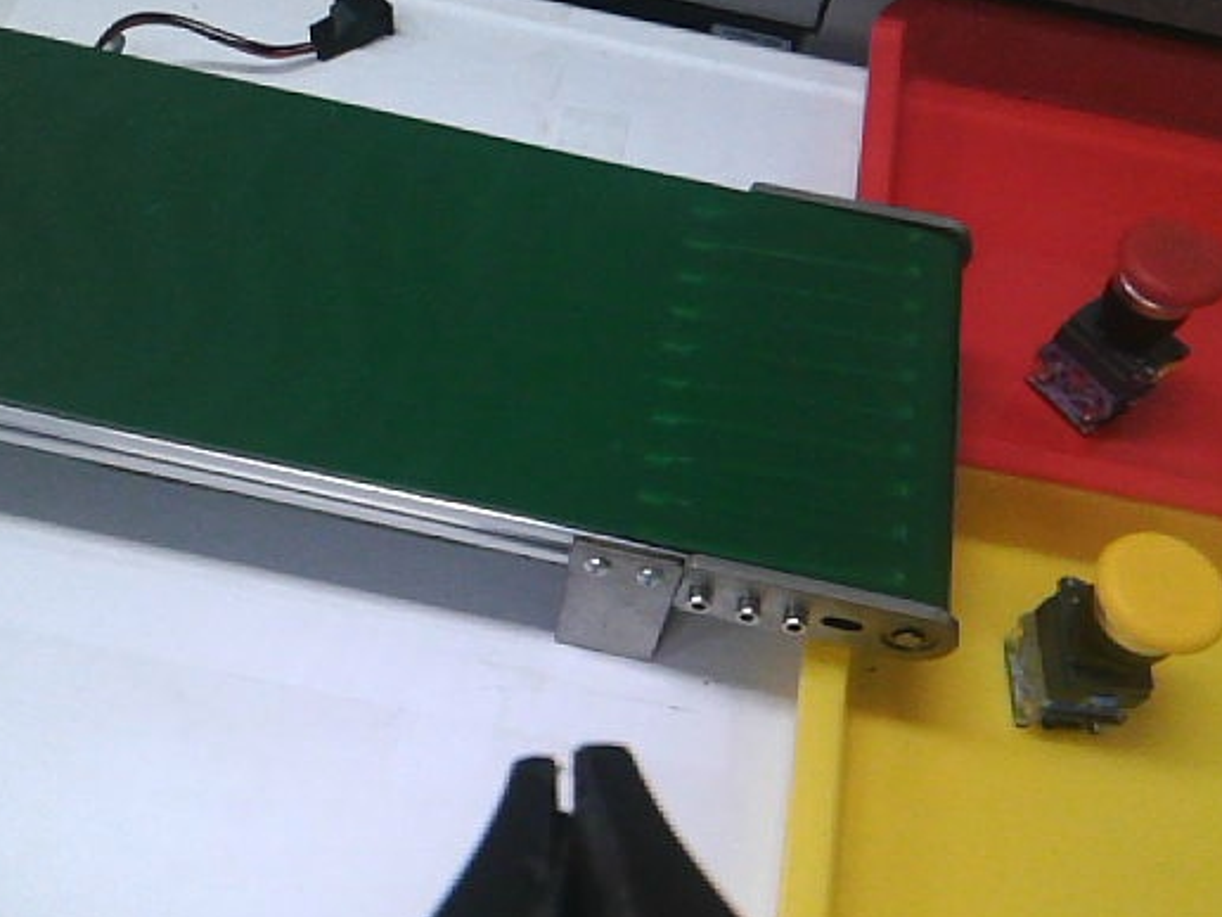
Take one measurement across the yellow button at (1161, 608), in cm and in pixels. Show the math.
Actual size ≈ 3.6 cm
Edges: (1161, 534), (1161, 655)
Apparent size = 655 − 534 = 121 px
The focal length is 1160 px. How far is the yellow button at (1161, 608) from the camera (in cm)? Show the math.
Distance = focal length × actual size ÷ apparent size = 1160 × 3.6 ÷ 121 = 34.5 cm
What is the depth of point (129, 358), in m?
0.350
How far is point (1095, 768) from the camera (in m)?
0.385
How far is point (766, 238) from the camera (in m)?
0.397
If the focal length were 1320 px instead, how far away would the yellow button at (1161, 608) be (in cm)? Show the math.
Distance = focal length × actual size ÷ apparent size = 1320 × 3.6 ÷ 121 = 39.3 cm
